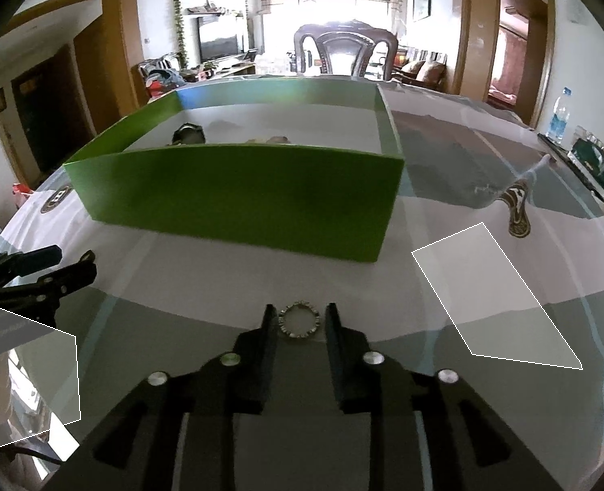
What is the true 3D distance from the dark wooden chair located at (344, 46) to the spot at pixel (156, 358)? They're about 117.0 centimeters apart.
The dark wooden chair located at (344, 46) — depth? 79.9 centimeters.
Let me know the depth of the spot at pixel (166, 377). Looks like 6.4 centimeters.
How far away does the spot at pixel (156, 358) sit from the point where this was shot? Its depth is about 11.3 centimeters.
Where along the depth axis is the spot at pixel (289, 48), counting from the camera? Somewhere near 430.9 centimeters.
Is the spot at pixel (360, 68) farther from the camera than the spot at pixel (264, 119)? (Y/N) Y
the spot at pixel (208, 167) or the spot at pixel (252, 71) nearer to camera The closer one is the spot at pixel (208, 167).
